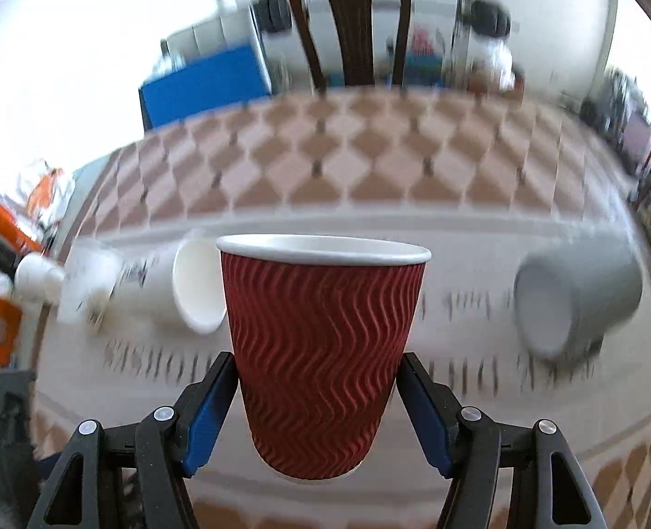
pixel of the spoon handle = Not in the image.
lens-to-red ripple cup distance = 3.2 inches.
